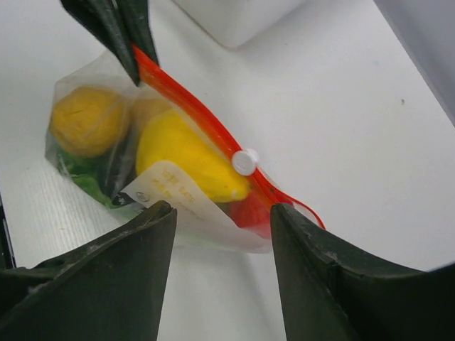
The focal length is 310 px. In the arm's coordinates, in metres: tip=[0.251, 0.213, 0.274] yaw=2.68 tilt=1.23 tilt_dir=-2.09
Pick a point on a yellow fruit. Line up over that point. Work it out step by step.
Yellow fruit: at (172, 142)
Spot straight below the gripper: (207, 228)
Gap right in the image ≈ -0.027 m
Gap up in the image ≈ 0.050 m
Image right, in the arm's axes = (cos(yaw), sin(yaw)) = (cos(2.68), sin(2.68)) = (-0.895, 0.445)
Image up, in the arm's axes = (-sin(yaw), cos(yaw)) = (-0.445, -0.895)
Move = gap right * image right + gap up * image up = -0.027 * (-0.895, 0.445) + 0.050 * (-0.445, -0.895) = (0.002, -0.057) m
New position = tip + move = (0.251, 0.213) + (0.002, -0.057) = (0.253, 0.156) m
Distance to move = sqrt(0.002^2 + (-0.057)^2) = 0.057 m
Lined up to begin with (within 0.02 m)? 0.057 >= 0.02, so no
